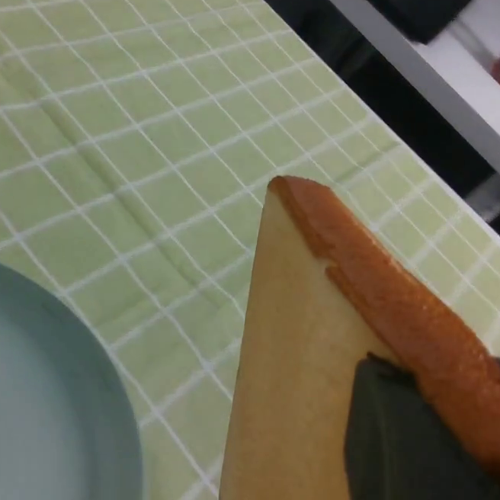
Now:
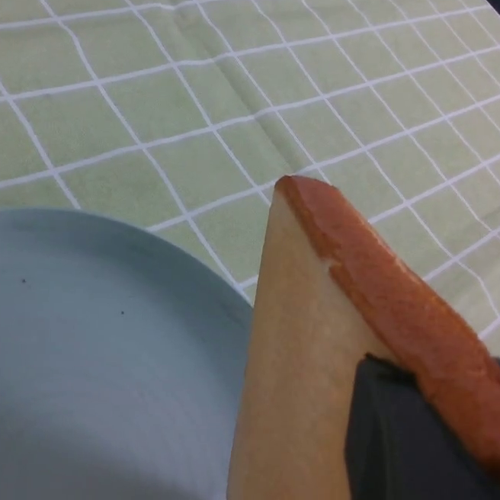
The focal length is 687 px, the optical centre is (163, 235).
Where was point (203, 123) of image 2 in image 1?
[29, 157]
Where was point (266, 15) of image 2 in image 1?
[85, 59]
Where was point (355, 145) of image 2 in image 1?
[165, 165]
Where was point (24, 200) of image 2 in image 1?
out of view
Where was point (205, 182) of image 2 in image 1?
[31, 206]
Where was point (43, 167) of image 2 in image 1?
out of view
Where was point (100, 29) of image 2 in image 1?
out of view
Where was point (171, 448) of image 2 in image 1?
[4, 416]
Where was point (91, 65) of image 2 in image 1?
out of view
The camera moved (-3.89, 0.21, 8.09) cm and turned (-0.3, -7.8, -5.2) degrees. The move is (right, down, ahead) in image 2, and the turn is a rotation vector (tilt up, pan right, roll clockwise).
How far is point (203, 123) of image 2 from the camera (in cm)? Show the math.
Same point in image 1: (29, 157)
Lens distortion: small
With the camera's turn undone = (29, 157) rotated by (0.3, 7.8, 5.2) degrees = (132, 147)
Shift in x = 132 - 203 = -71 px
Pixels from centre = 132 - 163 = -31 px
Depth = (focal length * move right - pixels from centre * move ahead) / shift = (687 * (-3.89) - (-31) * 8.09) / (-71) = (-2672.43 - (-250.79)) / (-71) = -2421.64 / (-71) = 34.1 cm
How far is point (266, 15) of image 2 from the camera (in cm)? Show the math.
Same point in image 1: (85, 59)
Lens distortion: small
With the camera's turn undone = (85, 59) rotated by (0.3, 7.8, 5.2) degrees = (195, 54)
Shift in x = 195 - 266 = -71 px
Pixels from centre = 195 - 163 = 32 px
Depth = (focal length * move right - pixels from centre * move ahead) / shift = (687 * (-3.89) - 32 * 8.09) / (-71) = (-2672.43 - 258.88) / (-71) = -2931.31 / (-71) = 41.3 cm
